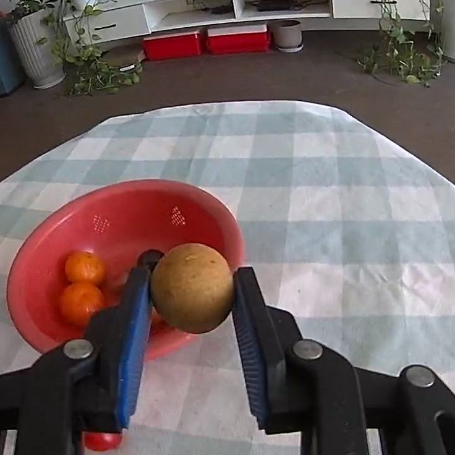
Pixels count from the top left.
The round brown fruit has a width of 1.0 in.
